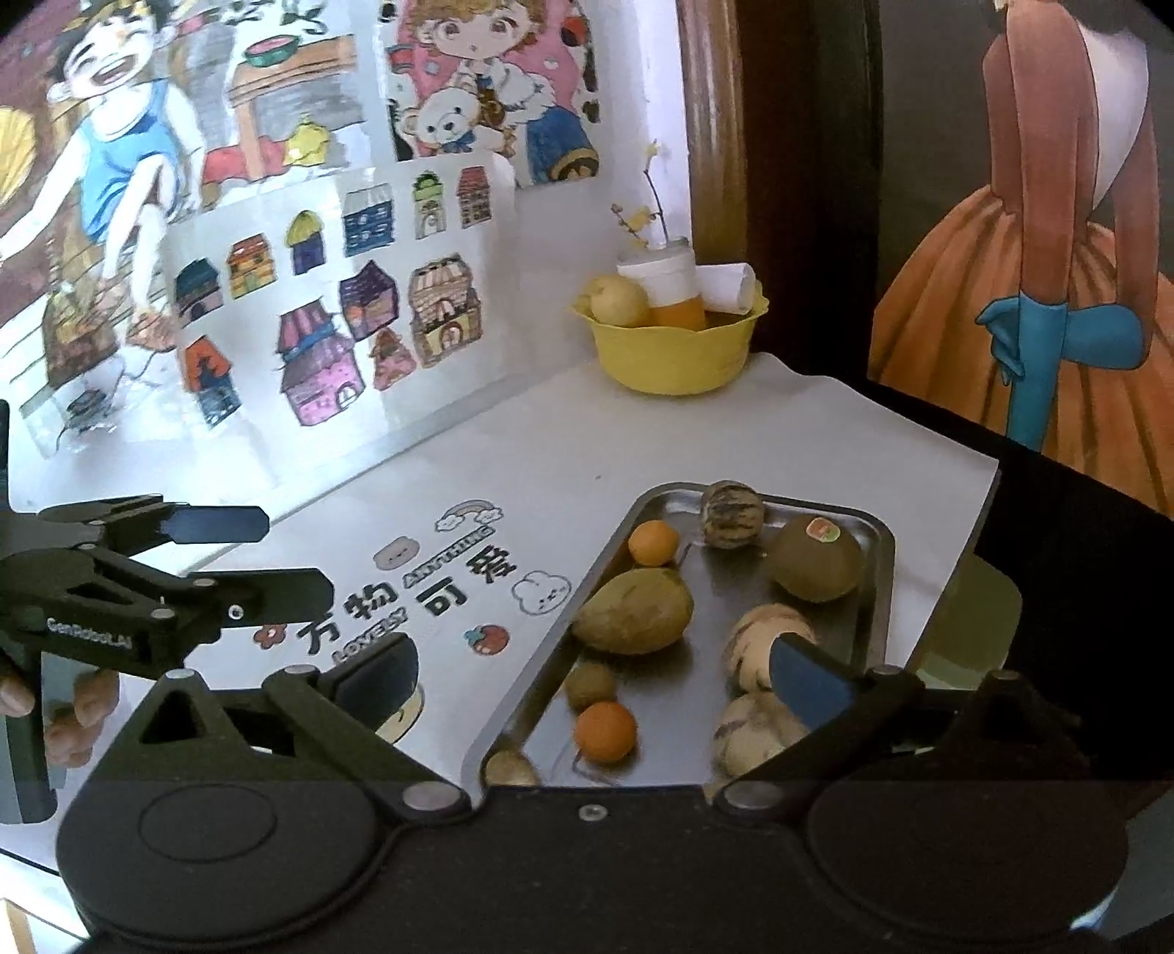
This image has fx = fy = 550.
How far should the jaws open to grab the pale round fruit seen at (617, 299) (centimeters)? 5.6 centimeters
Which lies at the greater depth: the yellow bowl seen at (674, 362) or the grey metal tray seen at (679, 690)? the yellow bowl
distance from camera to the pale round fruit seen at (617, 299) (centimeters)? 49.6 centimeters
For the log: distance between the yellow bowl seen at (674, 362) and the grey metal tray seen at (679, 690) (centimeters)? 33.6 centimeters
